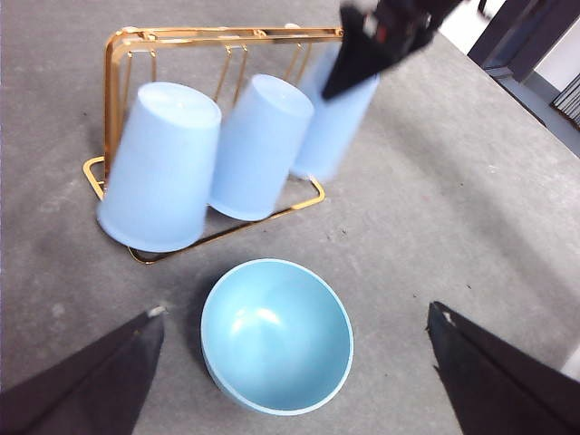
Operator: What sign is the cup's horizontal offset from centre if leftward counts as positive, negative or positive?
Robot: positive
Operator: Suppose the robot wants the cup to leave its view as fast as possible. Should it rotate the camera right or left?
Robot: right
